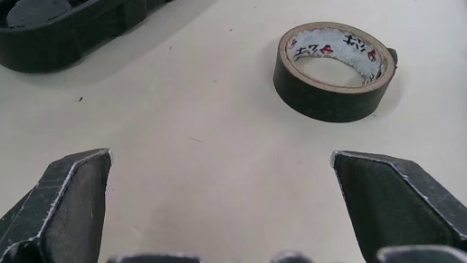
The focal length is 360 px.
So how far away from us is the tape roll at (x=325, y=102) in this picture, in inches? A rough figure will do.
6 inches

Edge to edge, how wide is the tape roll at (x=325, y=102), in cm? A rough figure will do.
5 centimetres

